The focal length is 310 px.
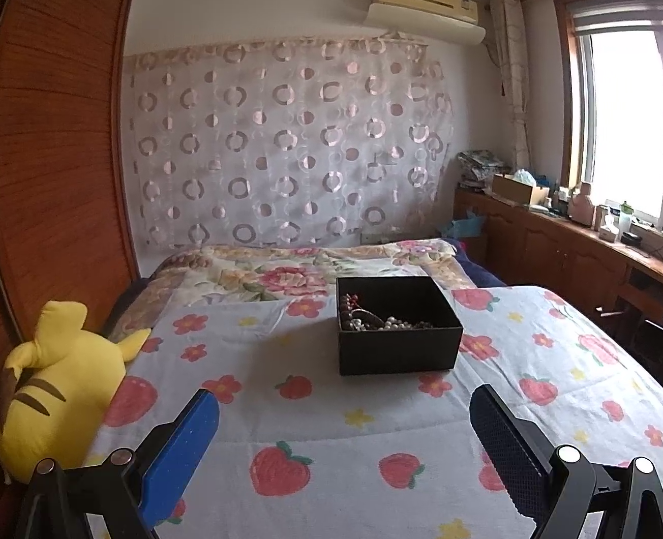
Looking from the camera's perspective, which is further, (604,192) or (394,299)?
(604,192)

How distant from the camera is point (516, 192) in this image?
1646mm

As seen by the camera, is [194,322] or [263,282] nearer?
[194,322]

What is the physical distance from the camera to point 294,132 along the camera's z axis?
1.952 m

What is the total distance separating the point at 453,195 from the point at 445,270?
125.8 centimetres

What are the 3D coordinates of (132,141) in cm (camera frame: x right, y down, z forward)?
(-138.9, -93.5, 174.1)

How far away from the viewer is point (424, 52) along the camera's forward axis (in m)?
1.828

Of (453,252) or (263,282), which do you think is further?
(453,252)

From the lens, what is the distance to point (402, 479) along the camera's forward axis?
7.69 inches

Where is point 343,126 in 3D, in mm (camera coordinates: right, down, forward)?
(76, -979, 1986)

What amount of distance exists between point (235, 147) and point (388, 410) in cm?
203.5

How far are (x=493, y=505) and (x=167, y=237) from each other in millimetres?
2331

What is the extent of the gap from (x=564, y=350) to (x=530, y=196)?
1585 millimetres

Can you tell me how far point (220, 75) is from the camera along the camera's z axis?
171.3cm

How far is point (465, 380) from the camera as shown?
298mm

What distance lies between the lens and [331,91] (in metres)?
1.880

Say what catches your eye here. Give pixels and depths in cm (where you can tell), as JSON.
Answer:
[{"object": "soft yellow plush toy", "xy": [60, 388]}, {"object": "sheer curtain", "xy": [284, 143], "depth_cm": 197.1}, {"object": "slatted wooden wardrobe", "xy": [41, 158]}, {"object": "jewelry box", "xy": [399, 350], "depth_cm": 30.2}, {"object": "plush floral blanket", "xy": [290, 273], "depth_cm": 127.5}, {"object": "wooden counter", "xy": [595, 250], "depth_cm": 106.7}]

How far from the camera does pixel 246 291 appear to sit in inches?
43.52
